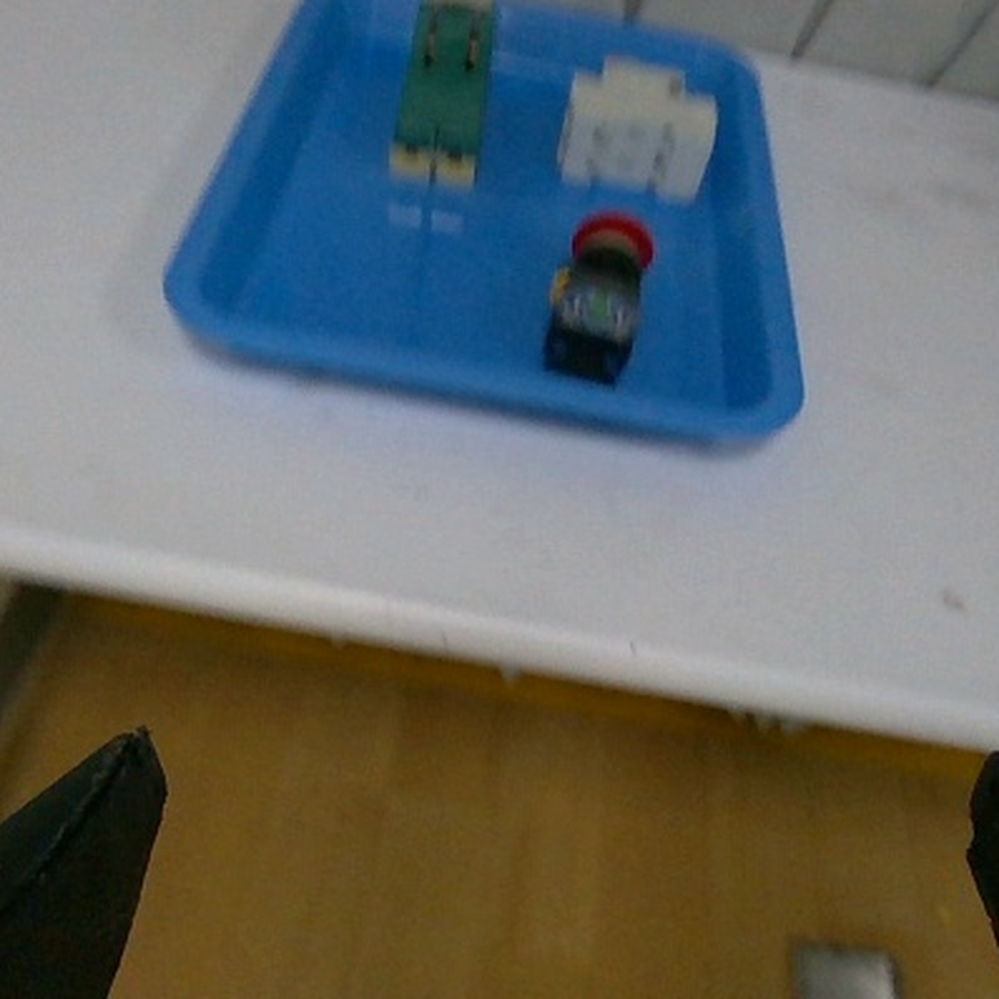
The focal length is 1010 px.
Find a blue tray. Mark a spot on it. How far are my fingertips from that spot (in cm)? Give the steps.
Where the fingertips would meet: pixel (548, 743), depth ≈ 10.2 cm
Blue tray: pixel (312, 267), depth ≈ 45.6 cm
Ahead = object depth - fingertip depth = 45.6 - 10.2 = 35.4 cm
Right of the fingertips ≈ -7.6 cm
Down from the fingertips ≈ -14.2 cm
Distance = √(ahead² + right² + down²) = √(35.4² + (-7.6)² + (-14.2)²) = 38.9 cm
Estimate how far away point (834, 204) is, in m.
0.554
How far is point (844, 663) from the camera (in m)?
0.369
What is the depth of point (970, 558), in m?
0.411
